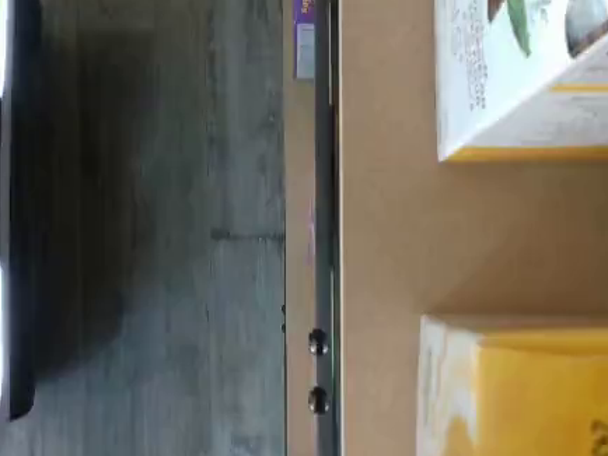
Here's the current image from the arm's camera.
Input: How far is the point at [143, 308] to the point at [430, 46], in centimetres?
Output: 78.2 cm
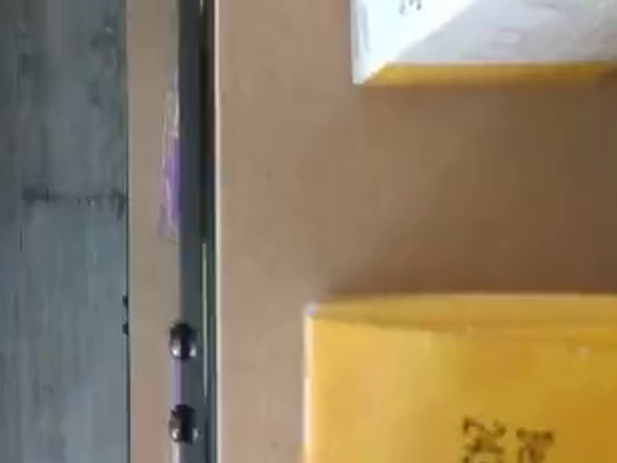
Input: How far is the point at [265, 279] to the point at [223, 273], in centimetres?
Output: 0.9 cm
